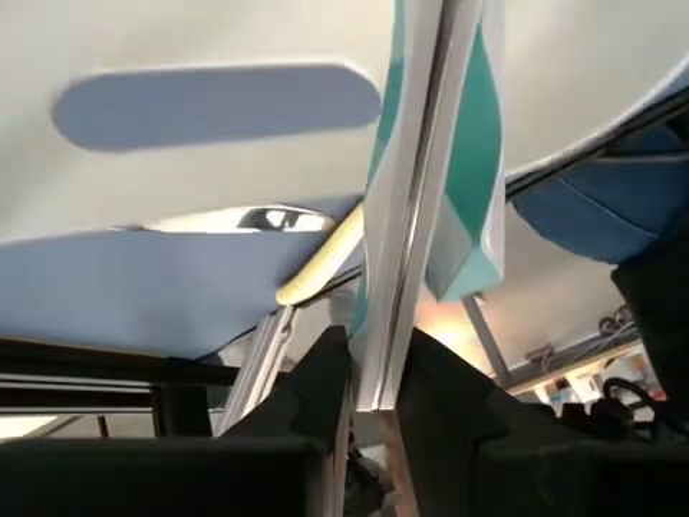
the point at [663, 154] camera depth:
0.27 m
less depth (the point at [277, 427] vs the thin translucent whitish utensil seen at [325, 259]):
The point at [277, 427]
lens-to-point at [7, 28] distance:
0.12 m
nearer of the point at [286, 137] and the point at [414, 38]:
The point at [414, 38]
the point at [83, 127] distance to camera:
0.15 m
